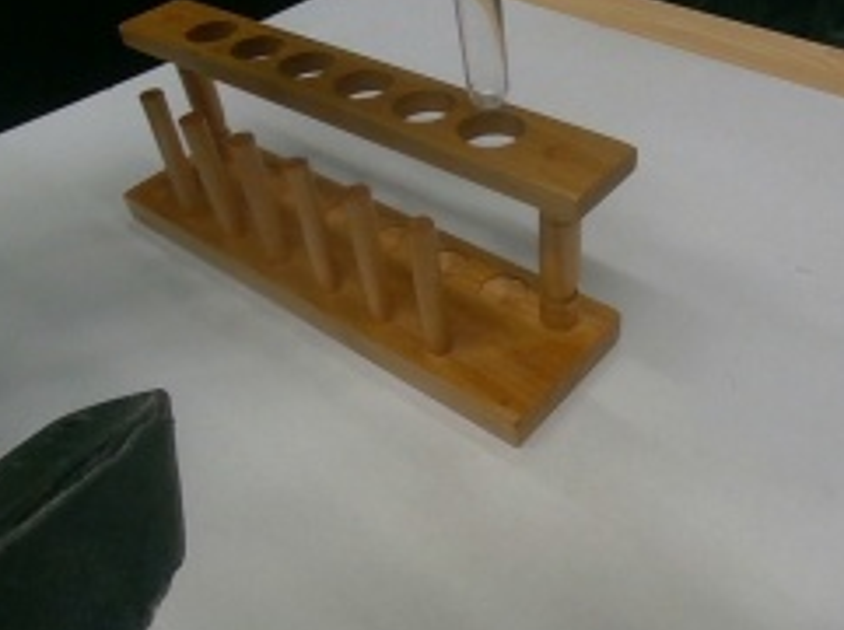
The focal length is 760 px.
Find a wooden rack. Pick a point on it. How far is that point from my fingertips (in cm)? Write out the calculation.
Where the fingertips would meet: pixel (532, 421), depth: about 11.2 cm
Wooden rack: pixel (492, 334), depth: about 28.6 cm
Forward = object depth - fingertip depth = 28.6 - 11.2 = 17.4 cm
Right of the fingertips: about -0.1 cm
Down from the fingertips: about -2.3 cm
Straight-line distance = sqrt(forward^2 + right^2 + down^2) = sqrt(17.4^2 + (-0.1)^2 + (-2.3)^2) = 17.6 cm
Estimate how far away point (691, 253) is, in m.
0.335
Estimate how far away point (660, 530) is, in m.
0.243
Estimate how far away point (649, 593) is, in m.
0.229
